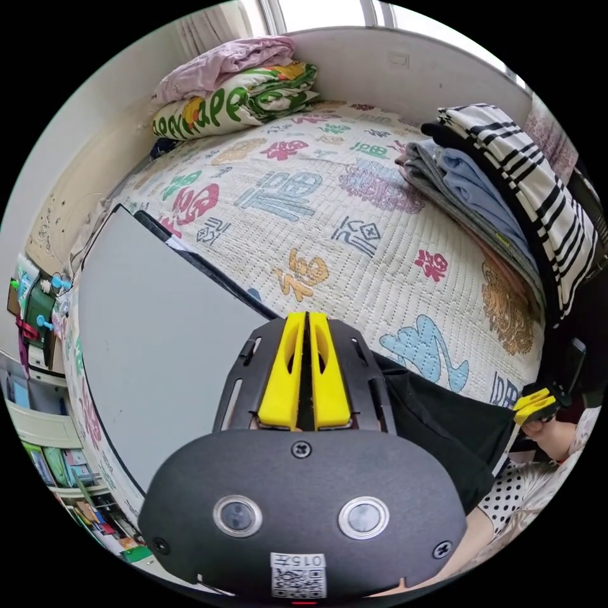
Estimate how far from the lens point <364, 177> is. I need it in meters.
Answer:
The depth is 0.304 meters.
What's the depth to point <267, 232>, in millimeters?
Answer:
I'd say 277 millimeters.
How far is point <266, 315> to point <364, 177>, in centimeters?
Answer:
About 34.6 centimeters.
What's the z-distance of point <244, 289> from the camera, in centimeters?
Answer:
Approximately 24.5 centimeters.
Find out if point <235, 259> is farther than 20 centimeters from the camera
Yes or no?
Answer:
Yes
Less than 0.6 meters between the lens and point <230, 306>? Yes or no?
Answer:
Yes
